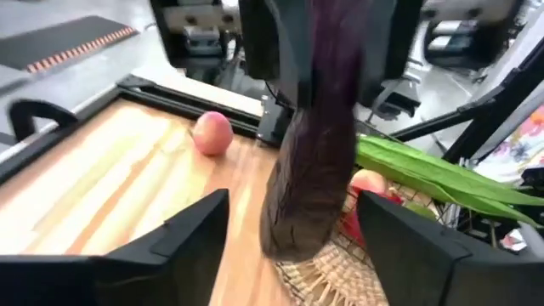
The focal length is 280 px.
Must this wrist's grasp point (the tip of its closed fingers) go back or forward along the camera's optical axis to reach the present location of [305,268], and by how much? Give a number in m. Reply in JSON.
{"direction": "forward", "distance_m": 0.281}

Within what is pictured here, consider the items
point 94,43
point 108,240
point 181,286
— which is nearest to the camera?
point 181,286

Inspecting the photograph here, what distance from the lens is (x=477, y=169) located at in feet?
8.67

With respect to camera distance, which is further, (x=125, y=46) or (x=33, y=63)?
(x=125, y=46)

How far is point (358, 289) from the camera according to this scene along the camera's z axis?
0.39 m

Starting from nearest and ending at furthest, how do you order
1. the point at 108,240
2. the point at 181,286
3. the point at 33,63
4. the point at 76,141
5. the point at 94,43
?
1. the point at 181,286
2. the point at 108,240
3. the point at 76,141
4. the point at 33,63
5. the point at 94,43

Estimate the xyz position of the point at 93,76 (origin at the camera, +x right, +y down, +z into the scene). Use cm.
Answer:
(-144.0, -63.3, 218.2)

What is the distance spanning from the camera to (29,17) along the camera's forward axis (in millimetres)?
2638

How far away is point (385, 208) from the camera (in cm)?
8.6

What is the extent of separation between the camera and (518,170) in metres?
2.17

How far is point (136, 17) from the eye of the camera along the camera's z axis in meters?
3.40

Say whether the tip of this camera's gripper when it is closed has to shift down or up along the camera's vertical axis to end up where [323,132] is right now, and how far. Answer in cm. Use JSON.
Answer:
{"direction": "up", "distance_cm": 2.7}

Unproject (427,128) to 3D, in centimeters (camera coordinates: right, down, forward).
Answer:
(31.2, -5.3, 55.3)

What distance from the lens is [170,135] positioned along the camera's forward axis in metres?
0.54

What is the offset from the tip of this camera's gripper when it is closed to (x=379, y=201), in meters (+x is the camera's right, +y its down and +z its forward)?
(0.025, -0.003, -0.018)

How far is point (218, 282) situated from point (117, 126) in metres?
0.36

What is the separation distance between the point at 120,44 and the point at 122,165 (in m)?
2.84

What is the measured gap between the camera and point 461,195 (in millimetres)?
410

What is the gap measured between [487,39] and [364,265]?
37.2cm

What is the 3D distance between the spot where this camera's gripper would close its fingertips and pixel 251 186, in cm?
39.3

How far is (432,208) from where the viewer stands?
0.59 m

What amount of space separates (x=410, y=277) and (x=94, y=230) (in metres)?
0.39

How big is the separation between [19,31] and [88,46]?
0.54 metres

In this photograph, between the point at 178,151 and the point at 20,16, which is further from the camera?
the point at 20,16

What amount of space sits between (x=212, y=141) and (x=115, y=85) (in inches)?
10.96

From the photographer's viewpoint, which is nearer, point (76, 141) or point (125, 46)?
point (76, 141)

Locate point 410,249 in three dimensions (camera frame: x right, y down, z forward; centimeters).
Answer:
(3.6, 2.5, 7.2)
